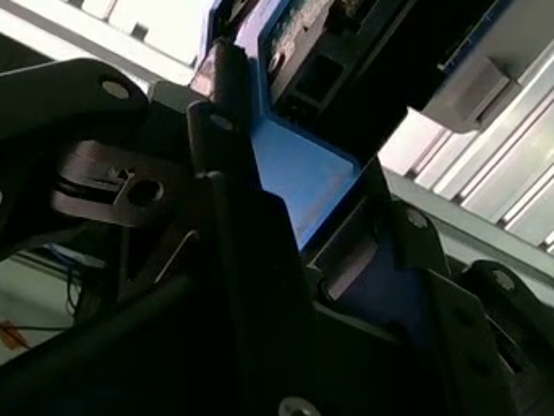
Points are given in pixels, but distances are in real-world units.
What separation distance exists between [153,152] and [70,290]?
129.1cm

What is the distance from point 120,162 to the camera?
104mm

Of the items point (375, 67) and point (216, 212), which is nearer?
point (216, 212)

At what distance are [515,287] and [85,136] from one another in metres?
0.09

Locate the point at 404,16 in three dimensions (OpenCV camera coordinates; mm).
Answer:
(24, -37, 122)

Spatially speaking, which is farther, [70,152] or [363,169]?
[363,169]

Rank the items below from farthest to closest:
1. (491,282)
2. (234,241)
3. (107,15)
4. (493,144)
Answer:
(493,144)
(107,15)
(491,282)
(234,241)

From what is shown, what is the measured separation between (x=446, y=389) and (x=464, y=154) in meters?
0.36

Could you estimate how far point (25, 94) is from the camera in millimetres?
94

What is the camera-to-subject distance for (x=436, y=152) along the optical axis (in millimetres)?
420

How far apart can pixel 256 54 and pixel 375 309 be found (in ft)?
0.23

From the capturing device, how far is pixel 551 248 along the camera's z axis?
0.47 metres

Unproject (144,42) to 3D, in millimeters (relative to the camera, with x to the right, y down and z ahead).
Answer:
(-78, -98, 370)

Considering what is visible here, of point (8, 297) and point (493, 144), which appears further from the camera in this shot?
point (8, 297)

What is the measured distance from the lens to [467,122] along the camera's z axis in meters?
0.38

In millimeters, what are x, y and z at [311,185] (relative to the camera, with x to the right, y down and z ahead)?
(7, -5, 135)

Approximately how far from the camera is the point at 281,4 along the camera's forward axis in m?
0.15

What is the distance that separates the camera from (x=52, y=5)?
13.91 inches

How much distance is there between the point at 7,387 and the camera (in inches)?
2.40

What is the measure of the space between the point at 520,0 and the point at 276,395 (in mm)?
343

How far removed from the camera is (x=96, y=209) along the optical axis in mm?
105

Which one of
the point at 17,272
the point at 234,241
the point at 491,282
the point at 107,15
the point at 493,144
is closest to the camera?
the point at 234,241

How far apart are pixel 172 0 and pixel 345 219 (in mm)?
260
